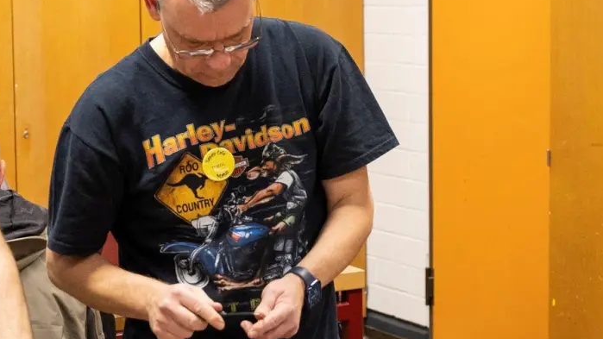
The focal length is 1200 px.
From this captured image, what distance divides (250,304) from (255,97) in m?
0.34

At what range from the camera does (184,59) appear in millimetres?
1896

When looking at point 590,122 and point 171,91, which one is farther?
point 590,122

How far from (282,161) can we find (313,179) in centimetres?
7

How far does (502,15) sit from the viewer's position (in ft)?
15.3

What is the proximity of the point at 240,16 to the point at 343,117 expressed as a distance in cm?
30

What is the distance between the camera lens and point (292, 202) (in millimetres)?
2015

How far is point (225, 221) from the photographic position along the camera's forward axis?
1964mm

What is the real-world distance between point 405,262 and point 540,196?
922 millimetres

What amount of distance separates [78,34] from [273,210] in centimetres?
299

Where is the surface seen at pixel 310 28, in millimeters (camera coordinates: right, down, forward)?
(15, -245, 2087)

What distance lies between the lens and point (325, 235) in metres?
2.03

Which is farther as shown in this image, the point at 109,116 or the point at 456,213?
the point at 456,213

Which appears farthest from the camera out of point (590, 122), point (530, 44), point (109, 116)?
point (530, 44)

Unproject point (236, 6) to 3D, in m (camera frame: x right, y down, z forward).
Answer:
(-0.10, -0.25, 1.82)

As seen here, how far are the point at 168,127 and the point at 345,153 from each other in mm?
308

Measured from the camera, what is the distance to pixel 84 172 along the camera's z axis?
6.19 feet

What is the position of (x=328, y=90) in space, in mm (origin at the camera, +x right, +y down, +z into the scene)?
(45, -135, 2038)

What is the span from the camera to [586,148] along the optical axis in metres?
3.57

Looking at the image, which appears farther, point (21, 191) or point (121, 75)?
point (21, 191)

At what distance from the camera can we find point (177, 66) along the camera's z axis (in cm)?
194

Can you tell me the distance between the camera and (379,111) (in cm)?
208

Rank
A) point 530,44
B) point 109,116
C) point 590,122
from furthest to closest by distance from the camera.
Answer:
1. point 530,44
2. point 590,122
3. point 109,116
